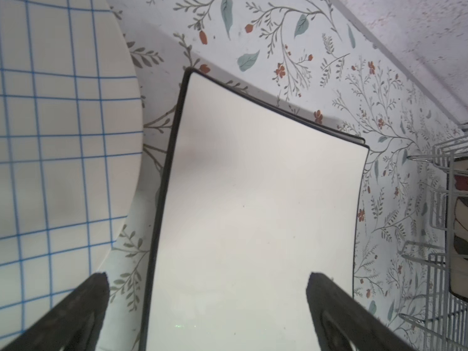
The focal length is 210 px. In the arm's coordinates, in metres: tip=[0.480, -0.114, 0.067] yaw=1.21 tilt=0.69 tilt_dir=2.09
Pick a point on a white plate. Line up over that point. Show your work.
White plate: pixel (34, 139)
Going straight down, the gripper lands at: (167, 248)
Error right in the image ~ -0.074 m
Error up in the image ~ 0.065 m
Image right, in the arm's axes = (cos(yaw), sin(yaw)) = (cos(1.21), sin(1.21)) = (0.353, 0.936)
Image up, in the arm's axes = (-sin(yaw), cos(yaw)) = (-0.936, 0.353)
Move = error right * image right + error up * image up = -0.074 * (0.353, 0.936) + 0.065 * (-0.936, 0.353) = (-0.087, -0.046) m
Target = tip + move = (0.480, -0.114) + (-0.087, -0.046) = (0.393, -0.160) m
Length of the move = sqrt((-0.087)**2 + (-0.046)**2) = 0.098 m
Lined up to begin with (within 0.02 m)? 0.098 >= 0.02, so no
